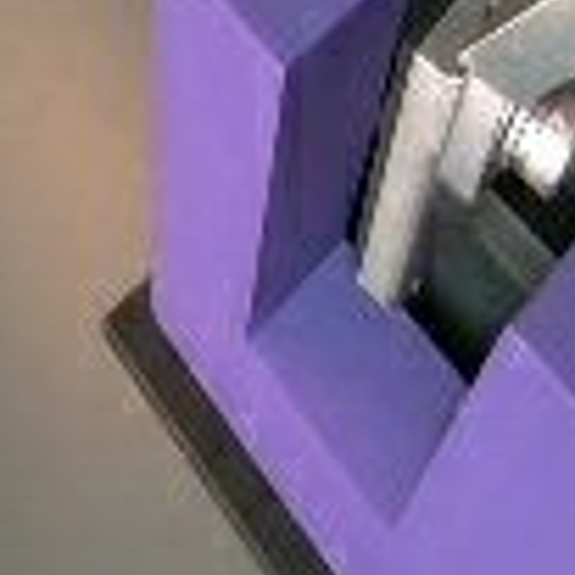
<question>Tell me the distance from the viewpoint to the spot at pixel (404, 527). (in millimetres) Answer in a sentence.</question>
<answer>Looking through the camera, the spot at pixel (404, 527) is about 165 millimetres away.</answer>
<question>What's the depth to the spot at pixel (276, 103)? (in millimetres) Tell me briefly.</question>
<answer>The spot at pixel (276, 103) sits 132 millimetres from the camera.</answer>
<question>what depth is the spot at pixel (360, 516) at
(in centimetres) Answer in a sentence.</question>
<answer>The z-distance from the camera to the spot at pixel (360, 516) is 17.8 centimetres.</answer>
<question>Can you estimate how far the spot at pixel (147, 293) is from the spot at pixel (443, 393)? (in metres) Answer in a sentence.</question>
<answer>Taking depth into account, the spot at pixel (443, 393) and the spot at pixel (147, 293) are 0.079 metres apart.</answer>
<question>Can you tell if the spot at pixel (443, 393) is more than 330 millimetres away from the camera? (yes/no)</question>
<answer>No</answer>
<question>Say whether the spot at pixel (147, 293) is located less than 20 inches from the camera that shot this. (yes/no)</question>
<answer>Yes</answer>
